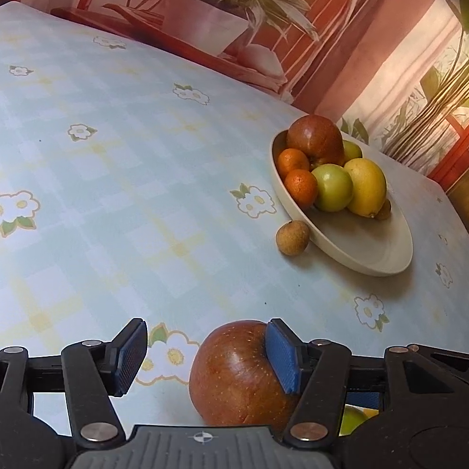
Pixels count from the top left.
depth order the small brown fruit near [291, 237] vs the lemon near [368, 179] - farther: the lemon
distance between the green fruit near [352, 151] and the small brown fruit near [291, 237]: 173 mm
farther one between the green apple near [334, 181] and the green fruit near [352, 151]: the green fruit
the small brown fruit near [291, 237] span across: 28 mm
